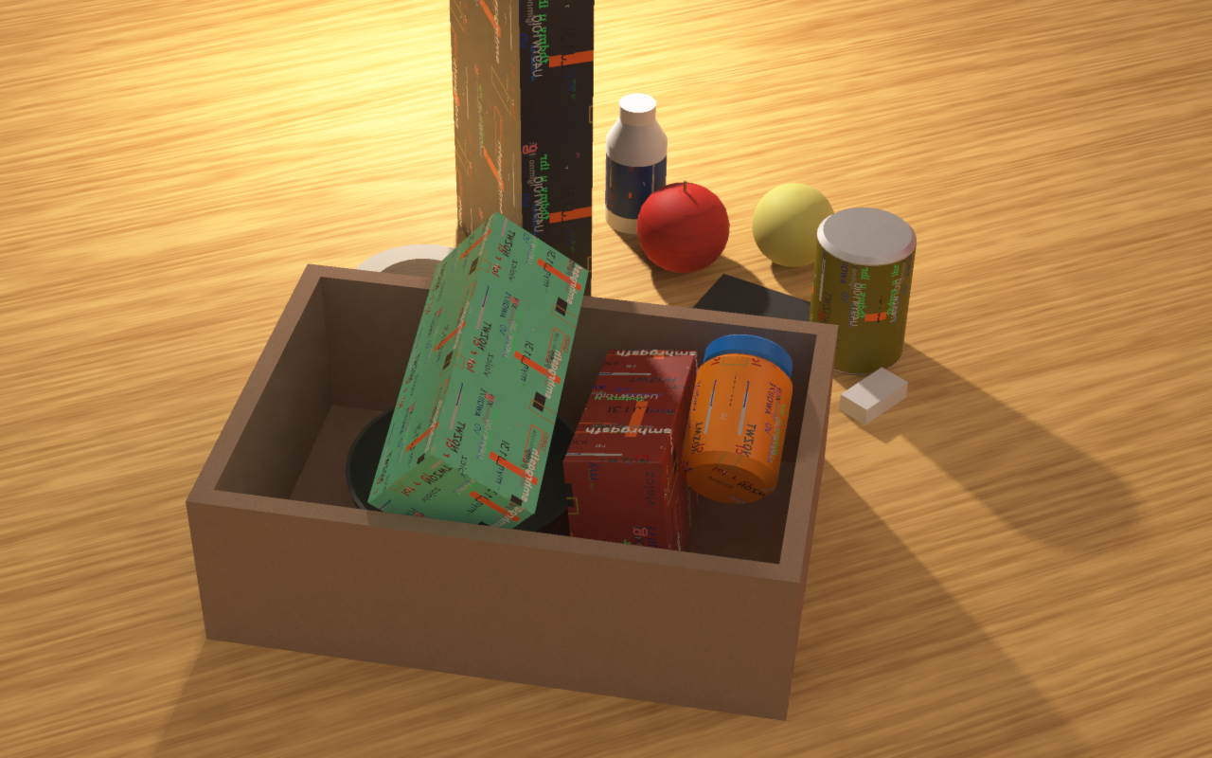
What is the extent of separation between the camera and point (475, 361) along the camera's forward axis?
1271 millimetres

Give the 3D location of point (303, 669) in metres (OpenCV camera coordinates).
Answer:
(-0.195, 0.187, 1.315)

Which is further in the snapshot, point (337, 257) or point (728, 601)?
point (337, 257)

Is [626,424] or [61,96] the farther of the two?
[61,96]

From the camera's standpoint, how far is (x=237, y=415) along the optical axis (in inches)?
52.24

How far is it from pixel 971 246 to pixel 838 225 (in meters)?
0.218

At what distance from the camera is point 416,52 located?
1.947 meters

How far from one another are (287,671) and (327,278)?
0.293m

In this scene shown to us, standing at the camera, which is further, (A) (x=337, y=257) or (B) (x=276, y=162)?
(B) (x=276, y=162)

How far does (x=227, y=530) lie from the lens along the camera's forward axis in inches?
49.98

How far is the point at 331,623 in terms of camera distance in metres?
1.305

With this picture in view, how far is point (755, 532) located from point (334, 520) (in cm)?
31.8

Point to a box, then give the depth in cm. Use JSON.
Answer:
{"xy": [483, 382], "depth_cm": 126.6}

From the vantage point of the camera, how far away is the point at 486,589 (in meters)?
1.261

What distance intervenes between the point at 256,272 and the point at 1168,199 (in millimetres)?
779

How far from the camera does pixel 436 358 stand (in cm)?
129.3

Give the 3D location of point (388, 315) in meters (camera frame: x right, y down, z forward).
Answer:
(-0.155, -0.045, 1.461)

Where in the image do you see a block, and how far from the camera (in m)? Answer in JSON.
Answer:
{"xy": [873, 396], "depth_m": 1.520}

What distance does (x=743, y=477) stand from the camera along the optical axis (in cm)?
131.6
